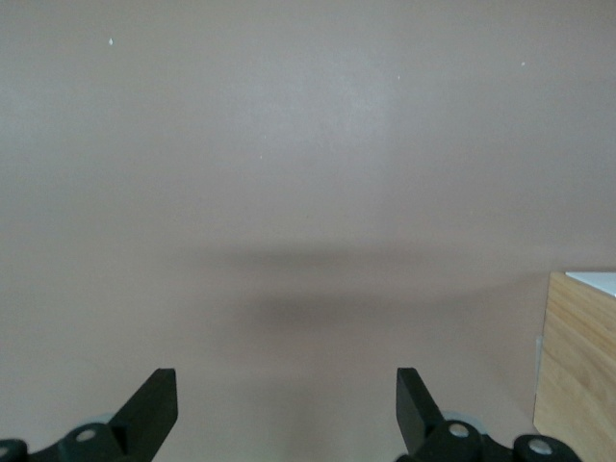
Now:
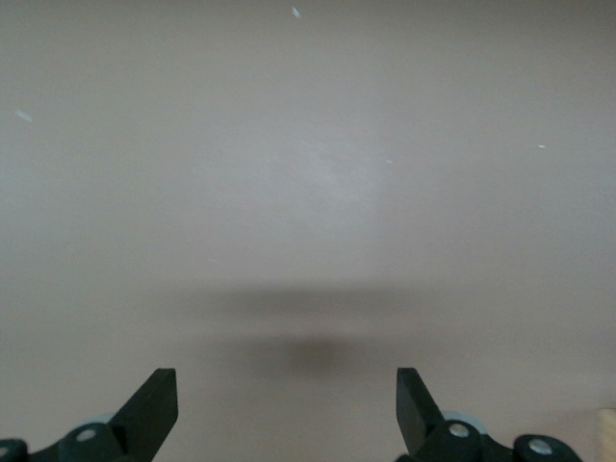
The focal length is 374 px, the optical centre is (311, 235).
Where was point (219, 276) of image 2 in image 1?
[268, 168]
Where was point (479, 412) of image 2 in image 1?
[462, 271]
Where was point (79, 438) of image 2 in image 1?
on the gripper
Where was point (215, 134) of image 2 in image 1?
[263, 54]
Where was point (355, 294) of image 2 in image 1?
[371, 181]
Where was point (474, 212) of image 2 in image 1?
[466, 116]
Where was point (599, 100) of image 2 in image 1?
[576, 19]
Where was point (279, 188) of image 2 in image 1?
[313, 98]
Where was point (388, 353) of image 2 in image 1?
[395, 226]
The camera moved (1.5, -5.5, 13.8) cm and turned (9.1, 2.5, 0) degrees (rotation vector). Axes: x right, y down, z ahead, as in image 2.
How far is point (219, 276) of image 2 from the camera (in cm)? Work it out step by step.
Same point in image 1: (268, 168)
Lens distortion: small
Without the rotation = (268, 168) rotated by (-9.1, -2.5, 0) degrees = (252, 228)
Disparity in y = 228 - 276 = -48 px
Pixels from centre = 228 - 235 = -7 px
Depth = (focal length * move down - pixels from centre * move ahead) / disparity = (374 * (-5.5) - (-7) * 13.8) / (-48) = (-2057 - (-96.6)) / (-48) = -1960.4 / (-48) = 40.8 cm
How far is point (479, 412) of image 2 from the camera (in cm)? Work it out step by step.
Same point in image 1: (462, 271)
Lens distortion: small
Without the rotation = (462, 271) rotated by (-9.1, -2.5, 0) degrees = (447, 331)
Disparity in y = 331 - 412 = -81 px
Pixels from centre = 331 - 235 = 96 px
Depth = (focal length * move down - pixels from centre * move ahead) / disparity = (374 * (-5.5) - 96 * 13.8) / (-81) = (-2057 - 1324.8) / (-81) = -3381.8 / (-81) = 41.8 cm
